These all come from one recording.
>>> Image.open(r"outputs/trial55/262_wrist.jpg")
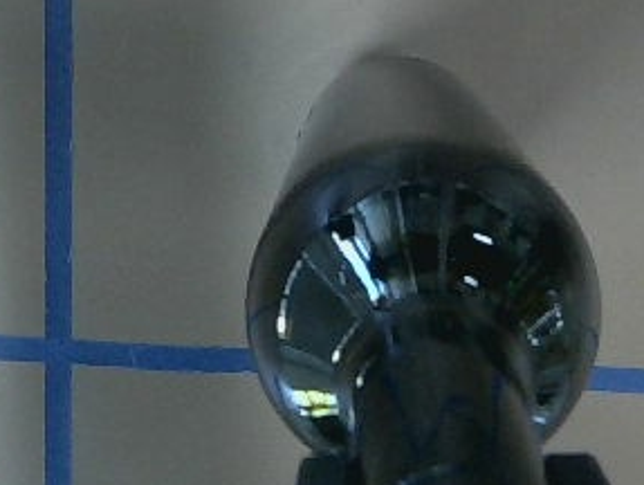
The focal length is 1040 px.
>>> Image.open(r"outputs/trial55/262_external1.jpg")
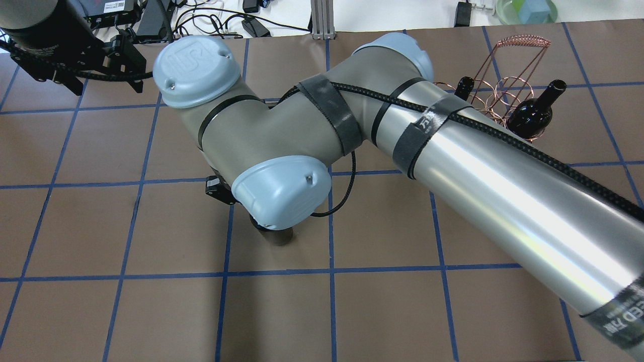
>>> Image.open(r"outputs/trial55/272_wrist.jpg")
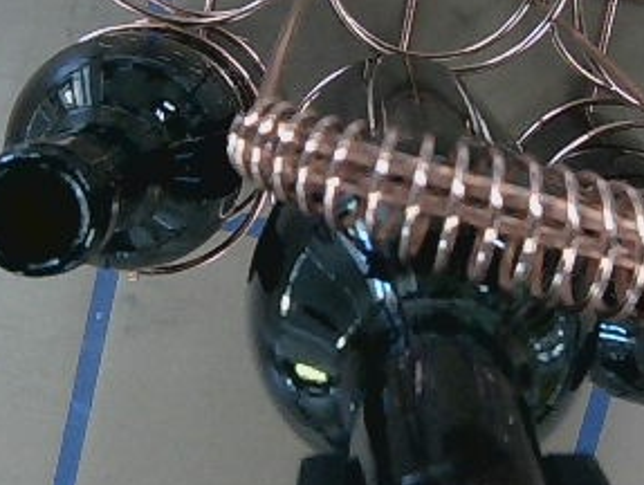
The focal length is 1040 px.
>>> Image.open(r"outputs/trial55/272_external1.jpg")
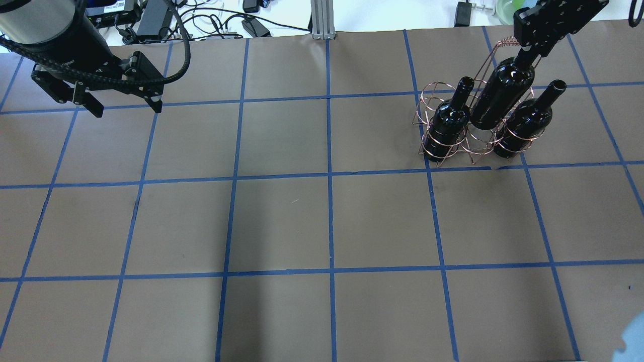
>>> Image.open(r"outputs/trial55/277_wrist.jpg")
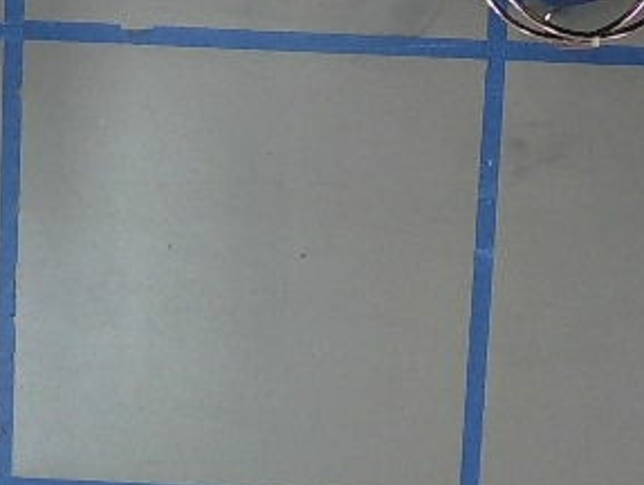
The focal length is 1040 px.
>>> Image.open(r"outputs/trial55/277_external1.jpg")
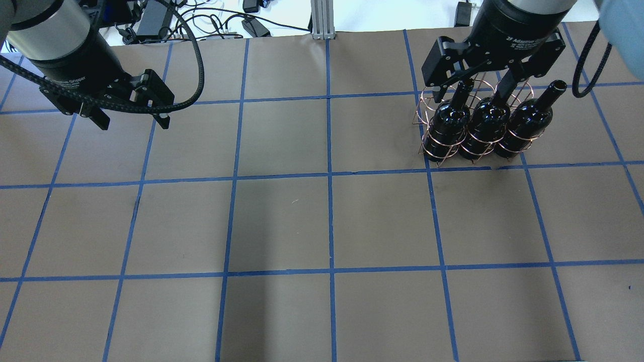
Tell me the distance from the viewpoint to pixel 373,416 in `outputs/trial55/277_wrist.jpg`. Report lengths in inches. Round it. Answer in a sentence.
Pixel 373,416 in `outputs/trial55/277_wrist.jpg` has a depth from the camera of 22 inches.

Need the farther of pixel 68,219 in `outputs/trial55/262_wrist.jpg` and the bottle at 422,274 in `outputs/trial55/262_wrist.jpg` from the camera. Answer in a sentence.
Seen from the camera, of pixel 68,219 in `outputs/trial55/262_wrist.jpg` and the bottle at 422,274 in `outputs/trial55/262_wrist.jpg` the further one is pixel 68,219 in `outputs/trial55/262_wrist.jpg`.

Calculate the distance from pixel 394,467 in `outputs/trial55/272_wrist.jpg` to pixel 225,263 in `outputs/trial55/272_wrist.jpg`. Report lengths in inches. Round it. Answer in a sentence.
From pixel 394,467 in `outputs/trial55/272_wrist.jpg` to pixel 225,263 in `outputs/trial55/272_wrist.jpg` it is 14 inches.

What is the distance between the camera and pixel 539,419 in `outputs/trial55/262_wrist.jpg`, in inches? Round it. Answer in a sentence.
In camera coordinates, pixel 539,419 in `outputs/trial55/262_wrist.jpg` has a depth of 8 inches.

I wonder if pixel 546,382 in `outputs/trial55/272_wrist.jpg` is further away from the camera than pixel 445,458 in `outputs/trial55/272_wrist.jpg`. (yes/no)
Yes

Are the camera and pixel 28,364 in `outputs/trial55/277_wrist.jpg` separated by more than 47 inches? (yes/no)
No

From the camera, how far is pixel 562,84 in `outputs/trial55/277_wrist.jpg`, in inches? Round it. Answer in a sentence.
The estimated depth of pixel 562,84 in `outputs/trial55/277_wrist.jpg` from the camera is 20 inches.

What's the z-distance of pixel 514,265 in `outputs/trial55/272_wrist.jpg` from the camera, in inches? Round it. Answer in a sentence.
The distance between the lens and pixel 514,265 in `outputs/trial55/272_wrist.jpg` is 6 inches.

